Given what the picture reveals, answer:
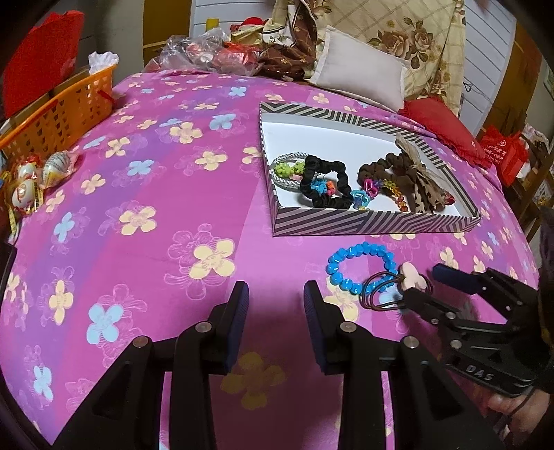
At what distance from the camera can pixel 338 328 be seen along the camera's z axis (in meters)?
0.077

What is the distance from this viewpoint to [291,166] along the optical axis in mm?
232

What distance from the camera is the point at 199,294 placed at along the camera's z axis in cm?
14.3

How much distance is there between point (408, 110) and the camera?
61.4 centimetres

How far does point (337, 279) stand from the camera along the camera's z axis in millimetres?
158

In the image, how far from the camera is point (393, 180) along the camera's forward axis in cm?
23.1

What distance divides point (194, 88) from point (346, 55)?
652 mm

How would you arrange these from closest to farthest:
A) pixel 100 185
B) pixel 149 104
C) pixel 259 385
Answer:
pixel 259 385
pixel 100 185
pixel 149 104

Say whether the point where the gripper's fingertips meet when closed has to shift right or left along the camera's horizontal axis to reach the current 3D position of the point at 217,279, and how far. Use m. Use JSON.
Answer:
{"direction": "left", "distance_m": 0.044}

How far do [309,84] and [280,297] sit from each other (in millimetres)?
836

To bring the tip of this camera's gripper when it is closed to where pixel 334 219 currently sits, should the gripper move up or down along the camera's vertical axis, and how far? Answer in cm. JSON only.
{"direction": "up", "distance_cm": 4.5}

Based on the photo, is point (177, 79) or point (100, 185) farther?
point (177, 79)

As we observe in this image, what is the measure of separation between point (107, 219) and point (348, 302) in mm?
238

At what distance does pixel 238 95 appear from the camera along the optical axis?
15.27 inches

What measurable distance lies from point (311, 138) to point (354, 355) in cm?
29.8

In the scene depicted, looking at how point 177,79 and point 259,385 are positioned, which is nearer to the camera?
point 259,385

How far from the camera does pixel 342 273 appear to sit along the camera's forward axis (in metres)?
0.170

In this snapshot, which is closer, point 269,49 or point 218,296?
point 218,296

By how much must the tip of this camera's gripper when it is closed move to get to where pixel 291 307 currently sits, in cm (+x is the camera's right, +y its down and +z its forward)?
(1.1, 1.9, 1.7)

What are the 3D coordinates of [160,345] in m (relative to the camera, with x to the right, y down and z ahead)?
(-0.048, 0.047, 0.070)

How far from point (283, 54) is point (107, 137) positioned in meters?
0.704

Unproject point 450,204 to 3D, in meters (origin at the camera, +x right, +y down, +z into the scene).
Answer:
(0.249, -0.040, 0.230)

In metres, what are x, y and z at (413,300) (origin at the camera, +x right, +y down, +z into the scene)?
(0.108, 0.054, 0.138)

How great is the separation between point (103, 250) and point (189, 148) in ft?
0.545

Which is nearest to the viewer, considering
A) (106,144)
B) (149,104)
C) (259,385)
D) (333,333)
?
(333,333)

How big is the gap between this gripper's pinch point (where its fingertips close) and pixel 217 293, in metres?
0.047

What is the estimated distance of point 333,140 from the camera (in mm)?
303
